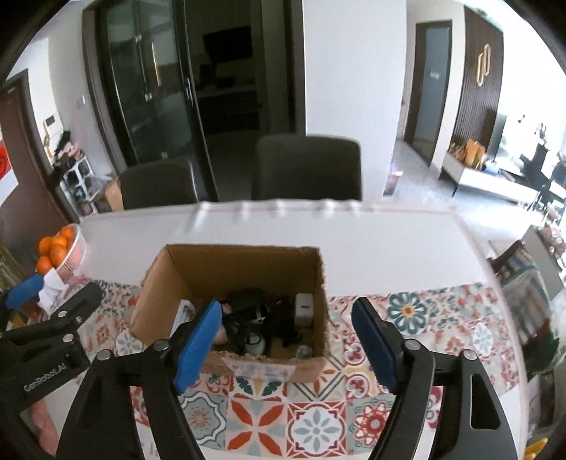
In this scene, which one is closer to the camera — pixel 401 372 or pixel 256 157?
pixel 401 372

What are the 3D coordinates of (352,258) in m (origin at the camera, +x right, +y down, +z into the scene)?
(0.144, 0.031, 0.460)

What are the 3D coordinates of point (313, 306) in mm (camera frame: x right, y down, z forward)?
(42, 97, 329)

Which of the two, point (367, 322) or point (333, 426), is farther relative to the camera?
point (333, 426)

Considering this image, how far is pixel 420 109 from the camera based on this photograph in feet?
8.196

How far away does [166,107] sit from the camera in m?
1.162

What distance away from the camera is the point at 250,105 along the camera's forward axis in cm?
266.6

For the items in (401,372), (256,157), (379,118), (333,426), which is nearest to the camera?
(401,372)

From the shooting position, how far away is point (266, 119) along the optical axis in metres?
1.405

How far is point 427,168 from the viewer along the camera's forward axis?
7.636 ft

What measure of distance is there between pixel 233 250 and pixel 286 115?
1375 mm

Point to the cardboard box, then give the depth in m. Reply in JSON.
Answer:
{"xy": [226, 269], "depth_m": 0.321}

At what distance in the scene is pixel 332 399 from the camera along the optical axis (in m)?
0.270

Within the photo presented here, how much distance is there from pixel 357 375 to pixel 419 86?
12.382 ft

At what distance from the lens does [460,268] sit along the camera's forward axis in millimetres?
413

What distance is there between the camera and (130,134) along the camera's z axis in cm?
126.8

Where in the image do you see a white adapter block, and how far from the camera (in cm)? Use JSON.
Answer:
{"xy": [303, 307], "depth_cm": 32.6}

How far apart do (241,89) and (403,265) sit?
10.373ft

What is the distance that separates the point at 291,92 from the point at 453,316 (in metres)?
1.443
